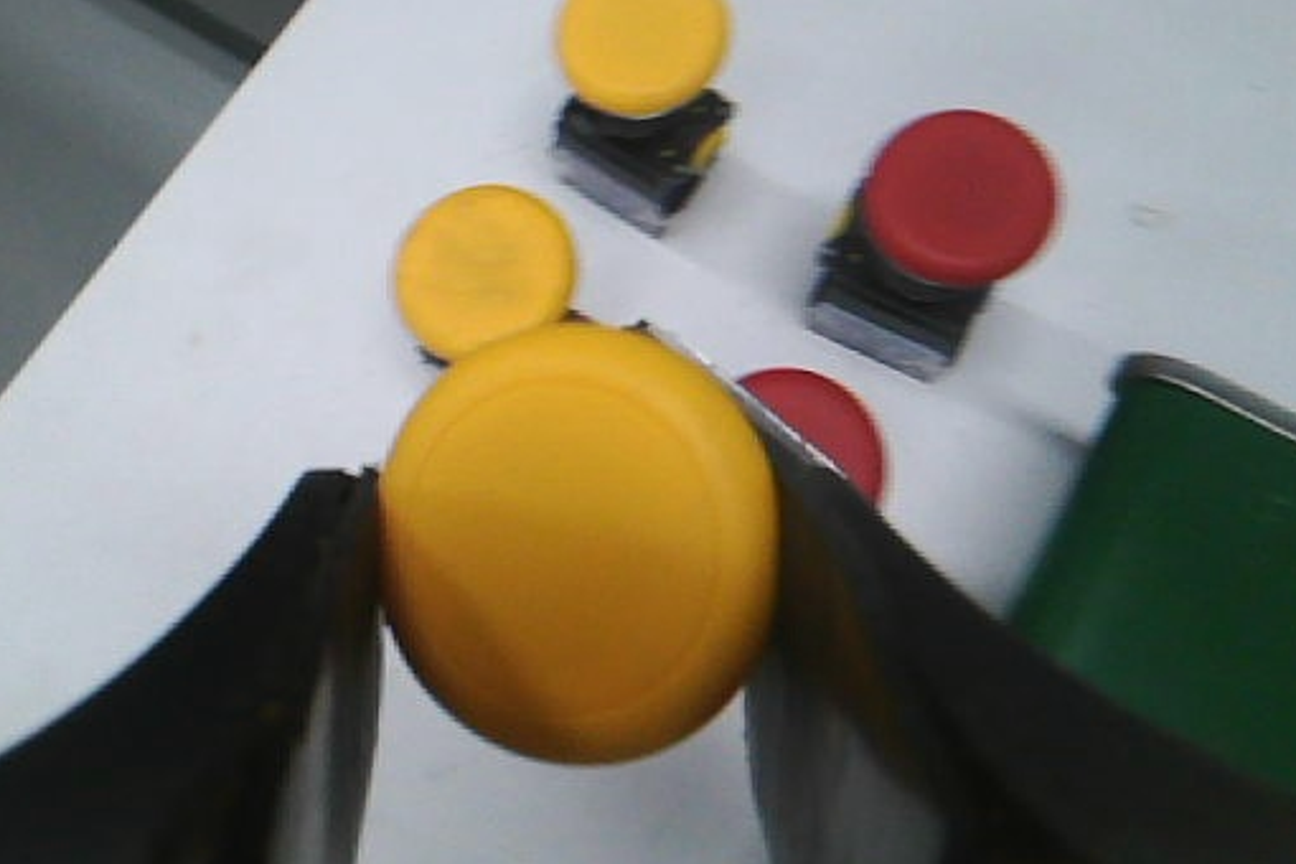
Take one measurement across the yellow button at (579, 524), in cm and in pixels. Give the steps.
Physical size ~ 3.9 cm
Opposite edges: (570, 324), (591, 766)
Size in pixels = sqrt((591 - 570)**2 + (766 - 324)**2) = 442 px
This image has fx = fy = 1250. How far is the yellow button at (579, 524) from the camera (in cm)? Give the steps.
Distance from the camera = focal length * physical size / size in pixels = 1250 * 3.9 / 442 = 11.0 cm
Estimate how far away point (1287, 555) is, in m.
0.23
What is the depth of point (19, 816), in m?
0.06
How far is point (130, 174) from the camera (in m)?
1.22
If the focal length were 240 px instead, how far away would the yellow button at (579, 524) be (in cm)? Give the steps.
Distance from the camera = focal length * physical size / size in pixels = 240 * 3.9 / 442 = 2.1 cm
